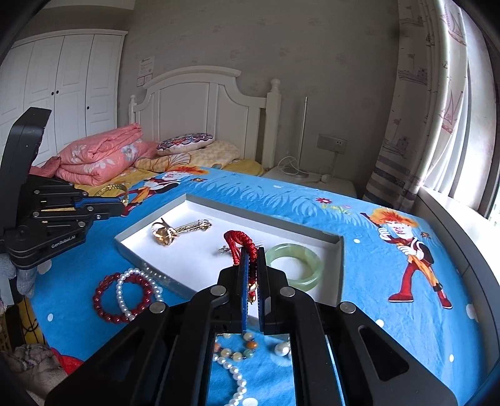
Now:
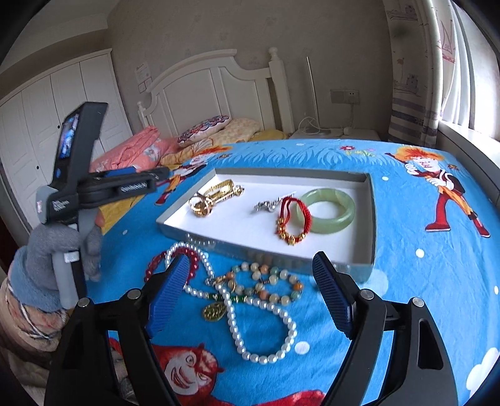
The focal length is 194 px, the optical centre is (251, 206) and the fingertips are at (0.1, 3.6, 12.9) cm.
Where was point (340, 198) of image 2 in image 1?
[309, 258]
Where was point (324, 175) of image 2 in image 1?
[296, 229]
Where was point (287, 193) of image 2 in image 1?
[255, 240]
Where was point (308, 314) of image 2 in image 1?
[259, 373]
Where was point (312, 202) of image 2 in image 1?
[280, 256]
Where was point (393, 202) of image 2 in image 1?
[361, 268]
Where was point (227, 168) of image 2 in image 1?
[198, 197]
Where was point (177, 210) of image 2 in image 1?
[138, 231]
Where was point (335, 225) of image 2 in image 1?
[299, 286]
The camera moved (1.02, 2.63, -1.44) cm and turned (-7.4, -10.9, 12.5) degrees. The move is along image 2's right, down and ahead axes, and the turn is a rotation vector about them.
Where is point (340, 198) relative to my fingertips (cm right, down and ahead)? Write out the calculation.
Match in image 1: (309, 258)
Lens distortion: too large to triangulate
Estimated depth ~ 24.5 cm
Right of the camera ~ 12.2 cm
Down from the camera ~ -1.1 cm
Offset = (right, down, depth) - fingertips = (12.2, -1.1, 24.5) - (0.1, 3.6, 12.9) = (12.1, -4.7, 11.6) cm
Would closing now pinch that exact spot? no
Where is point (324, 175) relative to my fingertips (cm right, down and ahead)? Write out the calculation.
Match in image 1: (296, 229)
Lens distortion: too large to triangulate
Estimated depth ~ 28.6 cm
Right of the camera ~ 11.5 cm
Down from the camera ~ -4.9 cm
Offset = (right, down, depth) - fingertips = (11.5, -4.9, 28.6) - (0.1, 3.6, 12.9) = (11.4, -8.5, 15.7) cm
Would closing now pinch that exact spot? no
